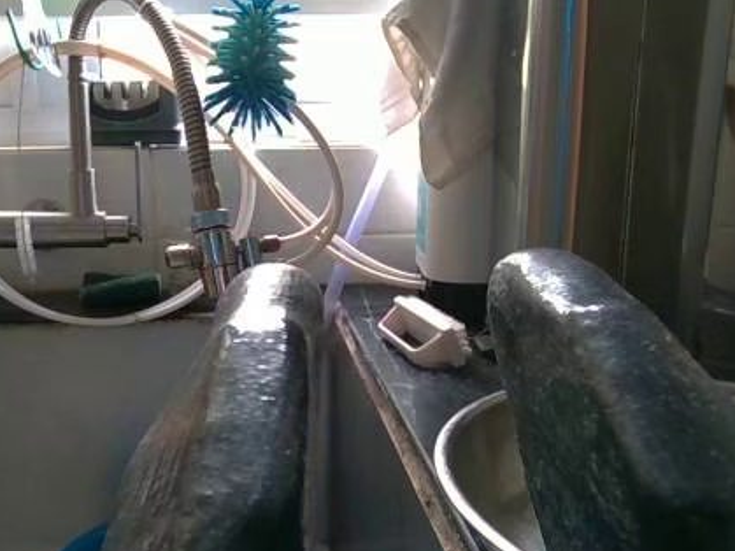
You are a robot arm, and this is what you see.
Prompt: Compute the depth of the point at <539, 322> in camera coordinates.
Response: About 3.2 inches.

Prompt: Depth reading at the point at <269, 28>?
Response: Estimated at 16.9 inches.

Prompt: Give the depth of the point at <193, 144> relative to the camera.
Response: Around 16.1 inches.

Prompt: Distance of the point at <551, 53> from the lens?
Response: It's about 15.4 inches away.

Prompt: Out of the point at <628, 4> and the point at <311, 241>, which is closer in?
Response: the point at <628, 4>

